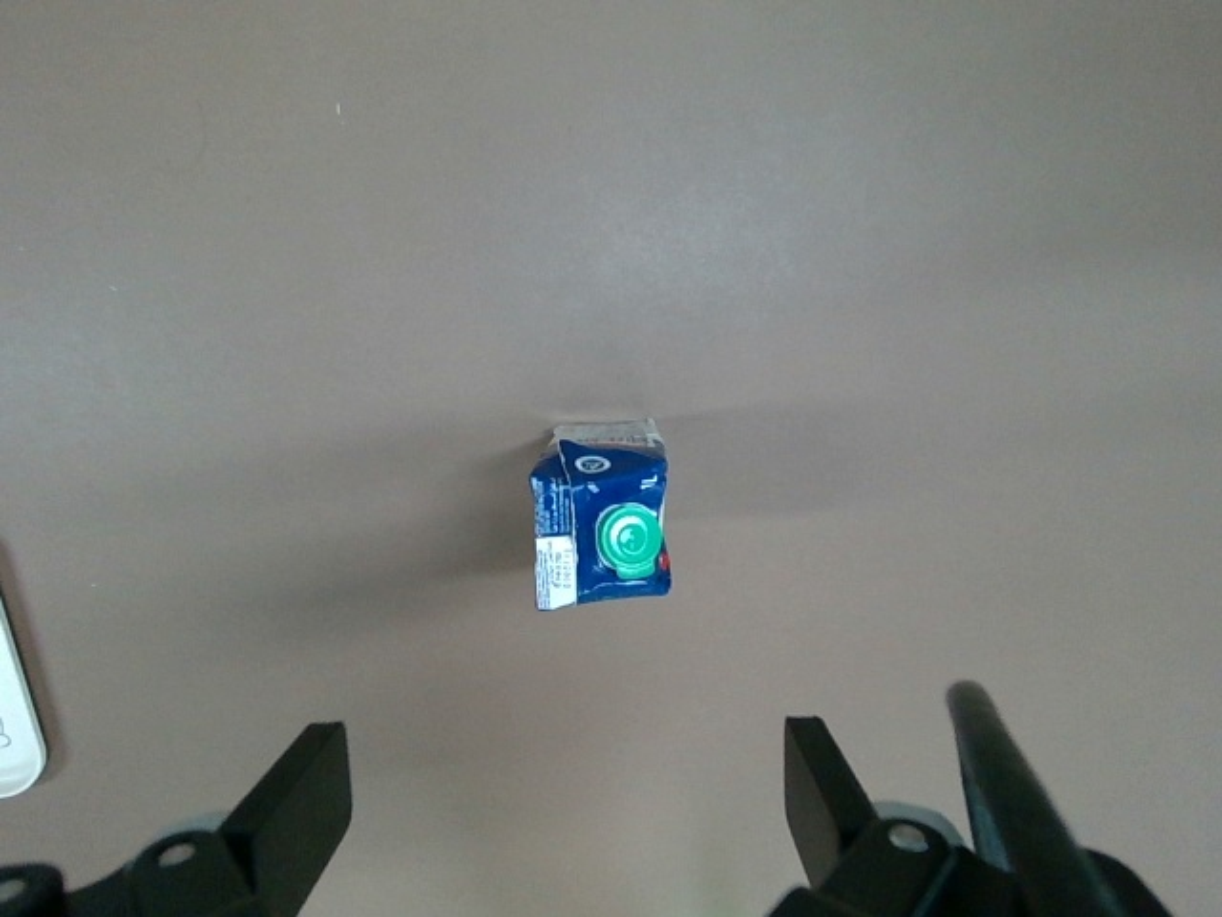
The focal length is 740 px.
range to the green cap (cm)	36.2
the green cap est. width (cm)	3.1
